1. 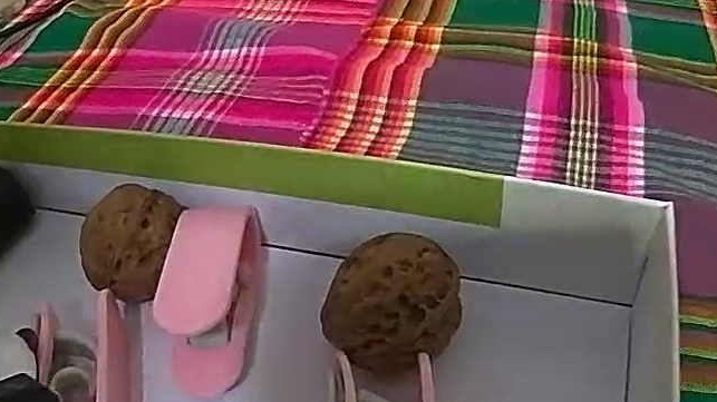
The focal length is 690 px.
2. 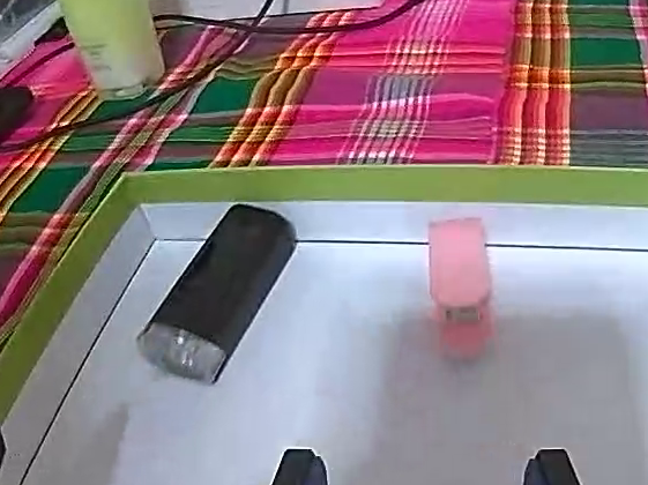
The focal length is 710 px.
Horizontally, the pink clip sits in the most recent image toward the right.
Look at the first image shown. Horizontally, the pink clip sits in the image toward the left.
